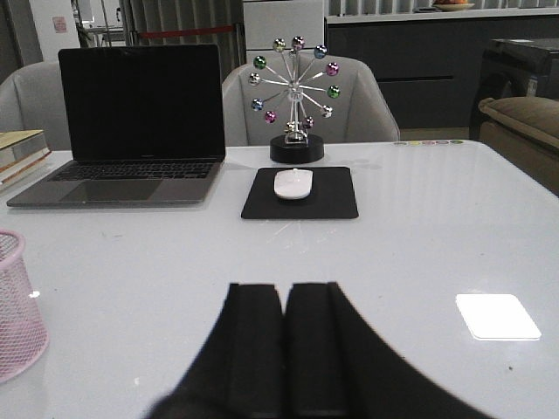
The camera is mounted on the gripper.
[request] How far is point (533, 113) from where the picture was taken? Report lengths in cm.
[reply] 136.9 centimetres
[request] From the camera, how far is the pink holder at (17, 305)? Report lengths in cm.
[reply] 34.5 centimetres
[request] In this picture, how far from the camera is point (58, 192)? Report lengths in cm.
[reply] 69.2 centimetres
